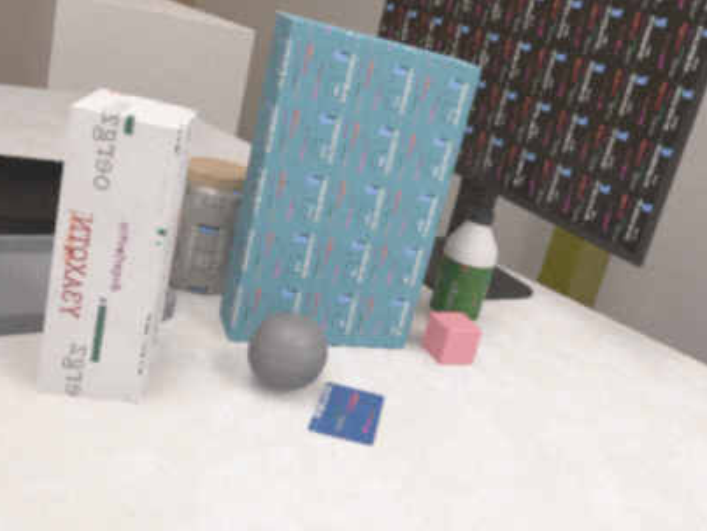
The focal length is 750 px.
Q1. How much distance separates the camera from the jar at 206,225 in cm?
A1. 77.5

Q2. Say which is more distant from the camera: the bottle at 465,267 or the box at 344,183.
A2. bottle

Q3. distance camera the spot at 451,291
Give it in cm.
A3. 84.3

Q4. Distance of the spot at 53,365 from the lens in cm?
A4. 58.1

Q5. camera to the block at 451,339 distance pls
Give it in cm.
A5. 75.7

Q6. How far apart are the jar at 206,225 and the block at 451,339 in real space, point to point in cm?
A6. 26.9

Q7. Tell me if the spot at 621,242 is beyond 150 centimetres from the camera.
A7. No.

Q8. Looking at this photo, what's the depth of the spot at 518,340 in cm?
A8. 87.4

